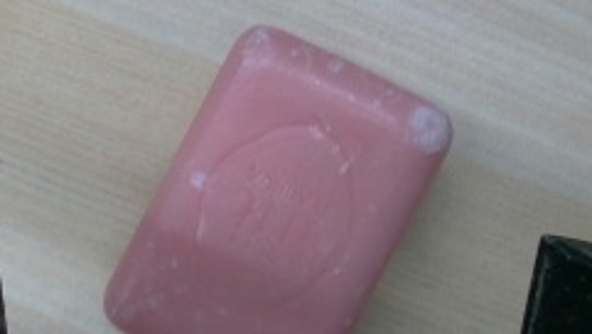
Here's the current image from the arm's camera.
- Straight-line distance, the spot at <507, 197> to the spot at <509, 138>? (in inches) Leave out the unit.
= 0.6
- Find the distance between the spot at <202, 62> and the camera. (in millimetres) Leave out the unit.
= 146
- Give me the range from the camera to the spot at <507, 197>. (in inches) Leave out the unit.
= 5.7
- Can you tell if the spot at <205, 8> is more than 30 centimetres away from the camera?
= No.
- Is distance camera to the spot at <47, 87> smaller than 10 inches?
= Yes.
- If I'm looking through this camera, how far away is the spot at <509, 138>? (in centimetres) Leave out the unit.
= 14.7
